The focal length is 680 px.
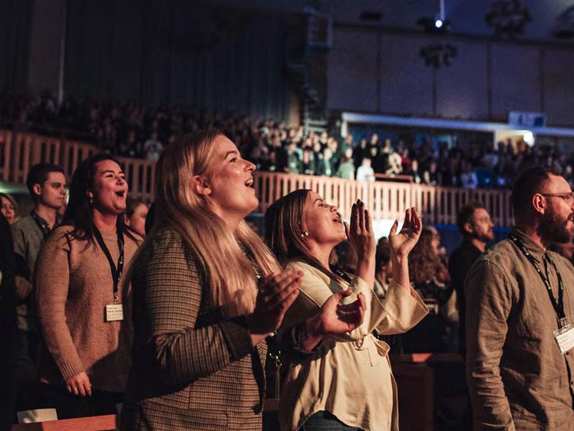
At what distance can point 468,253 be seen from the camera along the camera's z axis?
3938mm

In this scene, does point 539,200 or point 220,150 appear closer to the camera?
point 220,150

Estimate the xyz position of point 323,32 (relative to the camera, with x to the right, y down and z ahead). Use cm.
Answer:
(93, -463, 1717)

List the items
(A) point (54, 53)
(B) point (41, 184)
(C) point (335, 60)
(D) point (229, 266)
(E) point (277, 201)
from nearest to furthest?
(D) point (229, 266)
(E) point (277, 201)
(B) point (41, 184)
(A) point (54, 53)
(C) point (335, 60)

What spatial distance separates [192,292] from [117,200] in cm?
123

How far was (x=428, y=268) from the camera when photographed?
4.65 metres

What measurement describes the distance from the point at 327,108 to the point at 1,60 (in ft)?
25.2

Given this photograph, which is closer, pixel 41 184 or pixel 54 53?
pixel 41 184

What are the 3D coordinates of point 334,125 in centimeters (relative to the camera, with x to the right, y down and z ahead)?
(120, -227, 1709)

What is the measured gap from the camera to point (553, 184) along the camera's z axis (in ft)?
8.09

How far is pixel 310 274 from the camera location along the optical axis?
6.60ft

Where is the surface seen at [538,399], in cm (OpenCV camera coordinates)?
(80, 59, 213)

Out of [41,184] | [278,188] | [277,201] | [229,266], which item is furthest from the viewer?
[278,188]

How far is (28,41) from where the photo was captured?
14492 millimetres

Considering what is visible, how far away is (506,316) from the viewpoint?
224 centimetres

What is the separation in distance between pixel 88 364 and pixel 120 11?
50.2 feet

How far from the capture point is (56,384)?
89.8 inches

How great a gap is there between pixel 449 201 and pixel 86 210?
1138cm

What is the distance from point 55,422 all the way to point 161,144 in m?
10.4

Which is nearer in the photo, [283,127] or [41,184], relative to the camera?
[41,184]

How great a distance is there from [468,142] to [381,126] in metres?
2.42

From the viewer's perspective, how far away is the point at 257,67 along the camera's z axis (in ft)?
57.1

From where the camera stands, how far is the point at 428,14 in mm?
17125
